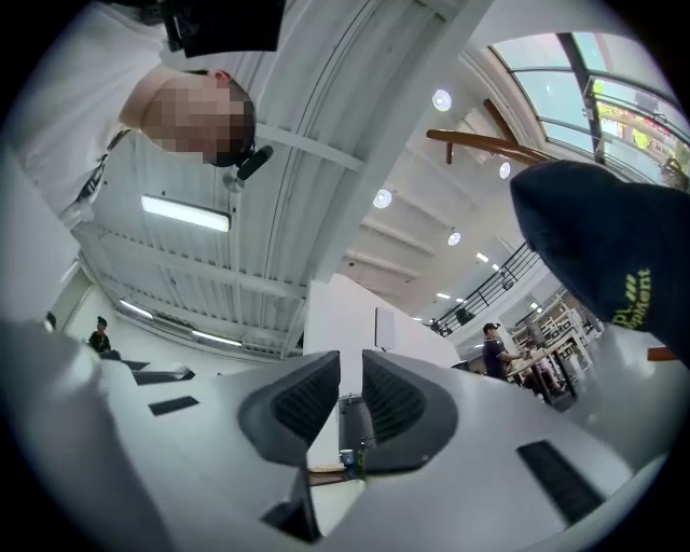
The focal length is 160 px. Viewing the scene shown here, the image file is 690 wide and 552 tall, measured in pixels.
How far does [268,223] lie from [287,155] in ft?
2.705

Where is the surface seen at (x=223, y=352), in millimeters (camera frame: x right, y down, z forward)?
(-3681, 2430, 3918)

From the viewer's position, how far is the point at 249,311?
309.1 cm

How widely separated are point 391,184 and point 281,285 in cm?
436.6

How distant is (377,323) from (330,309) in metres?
0.827

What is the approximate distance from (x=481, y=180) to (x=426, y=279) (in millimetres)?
4971

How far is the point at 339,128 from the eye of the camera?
1.224 meters

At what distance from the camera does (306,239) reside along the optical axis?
2066 millimetres

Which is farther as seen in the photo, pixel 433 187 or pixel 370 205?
pixel 433 187

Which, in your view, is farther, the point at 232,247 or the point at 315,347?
the point at 232,247

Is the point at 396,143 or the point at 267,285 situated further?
the point at 267,285

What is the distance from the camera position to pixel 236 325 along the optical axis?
3.350 meters

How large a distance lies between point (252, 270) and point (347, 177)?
192.1cm

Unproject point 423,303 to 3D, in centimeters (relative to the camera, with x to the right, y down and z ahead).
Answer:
(435.9, 182.0, 860.9)

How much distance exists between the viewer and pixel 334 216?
1.714m

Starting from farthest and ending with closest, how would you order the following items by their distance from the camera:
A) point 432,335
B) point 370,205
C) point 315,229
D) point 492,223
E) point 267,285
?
point 492,223 → point 432,335 → point 267,285 → point 315,229 → point 370,205

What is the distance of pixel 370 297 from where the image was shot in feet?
12.280

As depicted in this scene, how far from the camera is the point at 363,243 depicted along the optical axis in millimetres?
6311

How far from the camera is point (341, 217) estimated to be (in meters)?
1.617

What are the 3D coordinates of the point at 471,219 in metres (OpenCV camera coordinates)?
(5.082, -2.106, 5.465)

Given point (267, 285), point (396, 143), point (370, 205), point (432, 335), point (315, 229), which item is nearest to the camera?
point (396, 143)

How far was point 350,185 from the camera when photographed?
147.5 cm

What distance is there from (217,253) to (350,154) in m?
2.253
